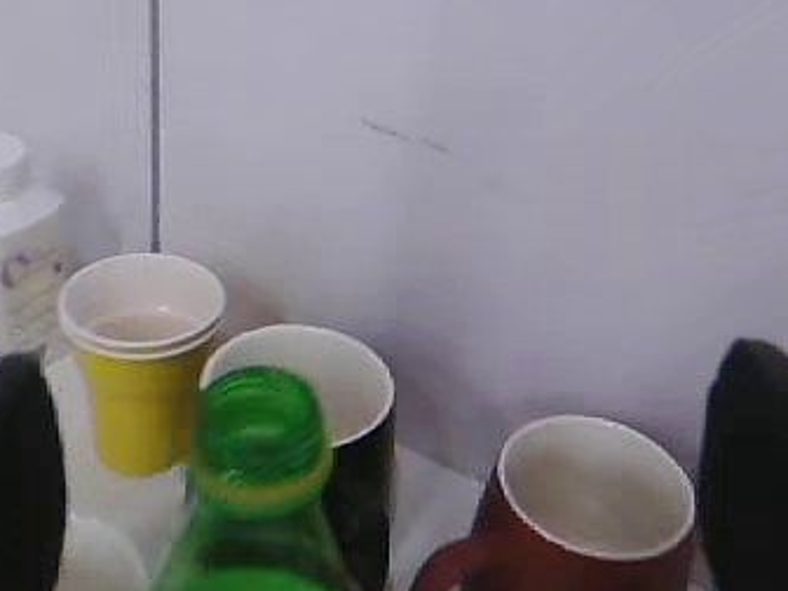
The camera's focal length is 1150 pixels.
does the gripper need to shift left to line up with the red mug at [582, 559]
No

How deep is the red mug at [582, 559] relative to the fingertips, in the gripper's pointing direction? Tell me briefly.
Approximately 0.212 metres.

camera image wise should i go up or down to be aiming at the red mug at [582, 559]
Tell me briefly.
Down from the camera's view.

